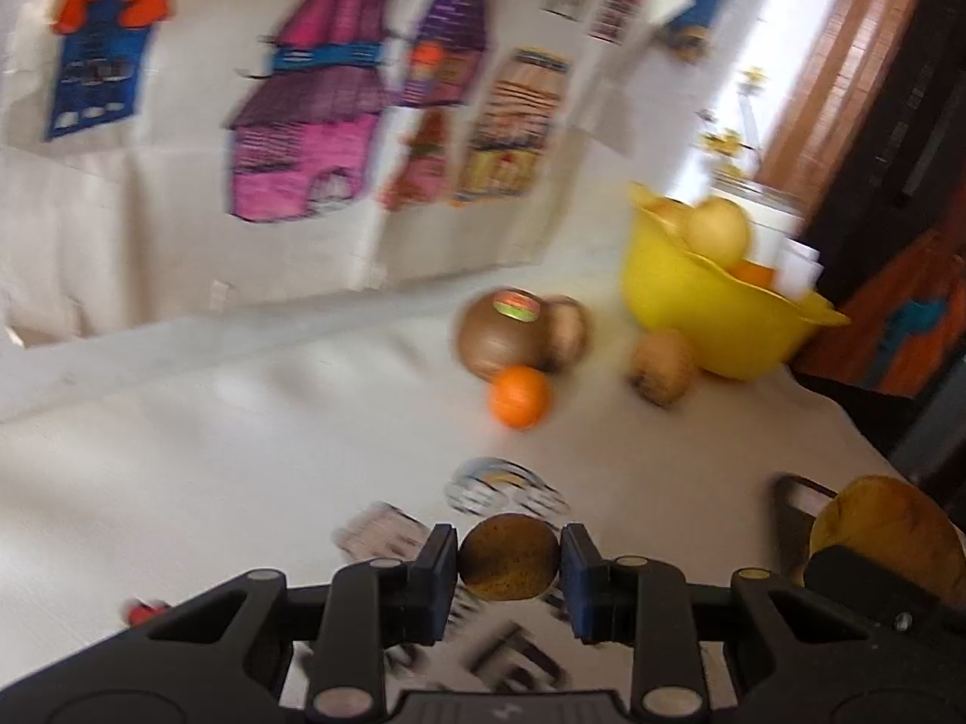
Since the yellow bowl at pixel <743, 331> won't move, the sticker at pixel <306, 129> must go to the right in the image to meet it.
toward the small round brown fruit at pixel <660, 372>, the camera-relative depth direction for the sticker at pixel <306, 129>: farther
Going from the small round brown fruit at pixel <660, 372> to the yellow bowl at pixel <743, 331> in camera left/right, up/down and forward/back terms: 8 centimeters to the right, 3 centimeters up and 3 centimeters forward.
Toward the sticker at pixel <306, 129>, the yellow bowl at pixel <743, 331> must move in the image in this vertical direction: up.
